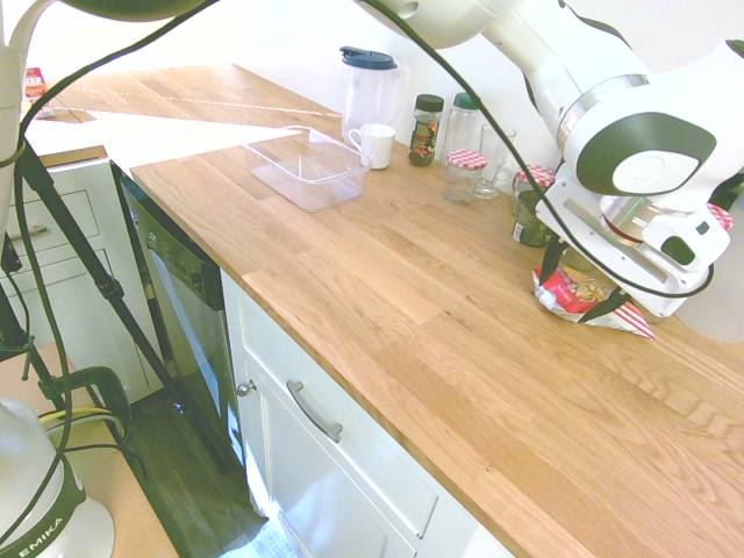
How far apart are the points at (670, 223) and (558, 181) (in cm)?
13.6
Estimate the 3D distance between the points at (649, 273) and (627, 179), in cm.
16.6
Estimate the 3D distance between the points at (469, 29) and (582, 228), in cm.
34.0
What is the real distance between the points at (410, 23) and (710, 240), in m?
0.37
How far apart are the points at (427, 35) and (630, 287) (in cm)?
39.1
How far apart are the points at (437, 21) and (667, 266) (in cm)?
36.8
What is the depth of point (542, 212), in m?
0.58
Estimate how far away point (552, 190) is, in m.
0.55
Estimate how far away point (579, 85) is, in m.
0.40
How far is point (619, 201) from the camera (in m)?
0.47
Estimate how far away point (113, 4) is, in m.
0.17
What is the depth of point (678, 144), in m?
0.35
